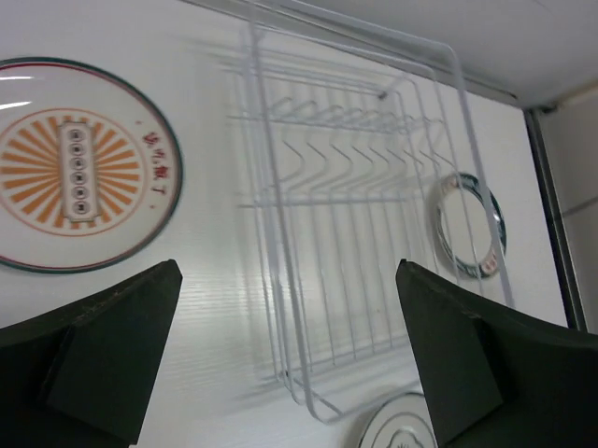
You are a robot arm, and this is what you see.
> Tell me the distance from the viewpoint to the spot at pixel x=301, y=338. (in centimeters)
Approximately 42.4cm
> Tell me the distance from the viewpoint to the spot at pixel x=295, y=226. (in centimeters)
Approximately 45.0cm
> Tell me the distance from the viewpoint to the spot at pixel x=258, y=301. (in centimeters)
Approximately 40.8cm
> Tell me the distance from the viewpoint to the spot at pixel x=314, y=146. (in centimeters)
Approximately 48.7cm
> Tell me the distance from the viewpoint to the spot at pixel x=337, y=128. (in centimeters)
Approximately 51.5cm
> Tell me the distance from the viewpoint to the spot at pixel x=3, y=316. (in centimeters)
Approximately 29.6cm
